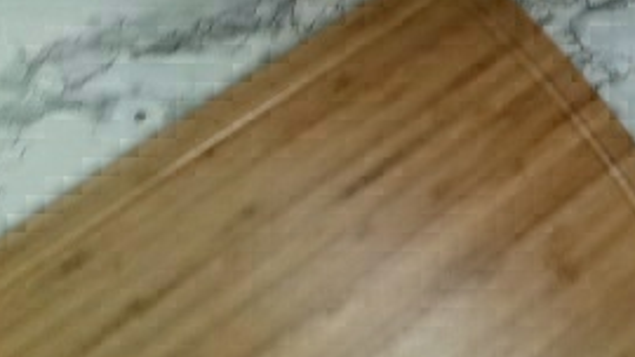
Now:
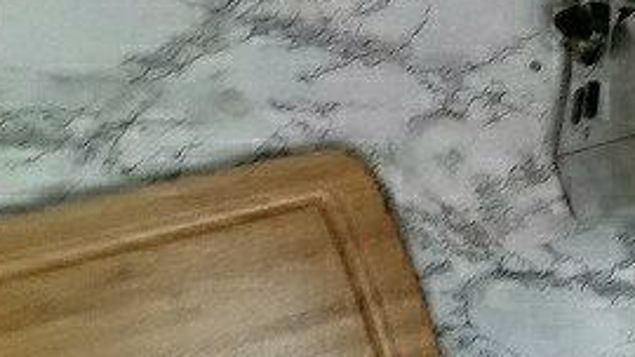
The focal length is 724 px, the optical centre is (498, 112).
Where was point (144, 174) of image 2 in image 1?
[322, 25]
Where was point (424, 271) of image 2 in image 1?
[538, 23]
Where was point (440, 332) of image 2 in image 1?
[566, 60]
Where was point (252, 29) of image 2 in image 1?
out of view
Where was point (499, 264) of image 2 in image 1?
[587, 1]
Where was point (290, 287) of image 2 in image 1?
[454, 55]
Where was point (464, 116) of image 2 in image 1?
out of view
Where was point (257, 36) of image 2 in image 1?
out of view
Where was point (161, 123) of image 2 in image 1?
out of view
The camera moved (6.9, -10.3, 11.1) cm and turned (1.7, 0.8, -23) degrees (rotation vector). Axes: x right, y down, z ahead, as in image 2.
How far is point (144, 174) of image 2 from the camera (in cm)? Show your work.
In image 1: (322, 25)
Lens distortion: small
Without the rotation = (322, 25) rotated by (-1.7, -0.8, 23) degrees = (356, -18)
Shift in x = 356 - 144 = 212 px
Pixels from centre = 356 - 498 = -142 px
Depth = (focal length * move right - pixels from centre * move ahead) / shift = (724 * 6.9 - (-142) * 11.1) / 212 = (4995.6 - (-1576.2)) / 212 = 6571.8 / 212 = 31.0 cm
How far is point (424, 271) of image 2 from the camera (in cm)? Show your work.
In image 1: (538, 23)
Lens distortion: small
Without the rotation = (538, 23) rotated by (-1.7, -0.8, 23) degrees = (555, 65)
Shift in y = 65 - 271 = -206 px
Pixels from centre = 65 - 112 = -47 px
Depth = (focal length * move down - pixels from centre * move ahead) / shift = (724 * (-10.3) - (-47) * 11.1) / (-206) = (-7457.2 - (-521.7)) / (-206) = -6935.5 / (-206) = 33.7 cm
